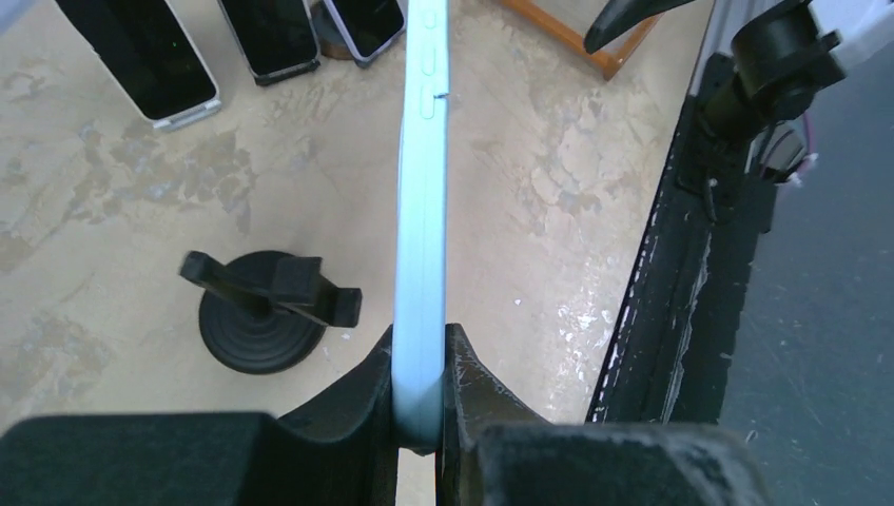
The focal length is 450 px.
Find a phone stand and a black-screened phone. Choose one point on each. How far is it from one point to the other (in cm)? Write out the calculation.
Phone stand: pixel (252, 315), depth ~ 38.4 cm
Black-screened phone: pixel (132, 31), depth ~ 37.4 cm
Difference across the image ~ 25.7 cm
Depth difference = 38.4 - 37.4 = 1.0 cm
Straight-line distance = sqrt(difference across the image**2 + depth difference**2) = sqrt(25.7**2 + 1.0**2) = 25.7 cm
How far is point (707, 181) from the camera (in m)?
0.488
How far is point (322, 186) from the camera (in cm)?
45.6
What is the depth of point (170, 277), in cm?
41.4
